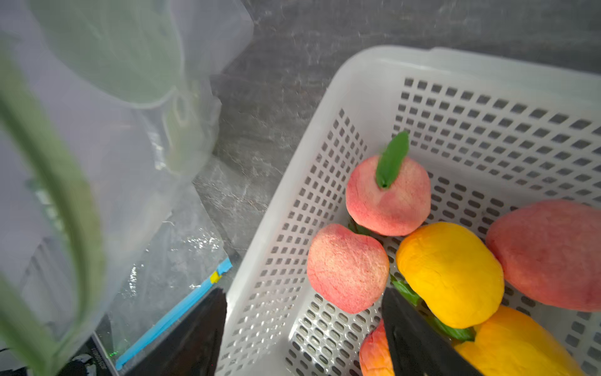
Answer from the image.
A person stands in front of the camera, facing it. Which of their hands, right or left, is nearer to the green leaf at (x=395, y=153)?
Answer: left
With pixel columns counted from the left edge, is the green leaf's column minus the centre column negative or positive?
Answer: positive
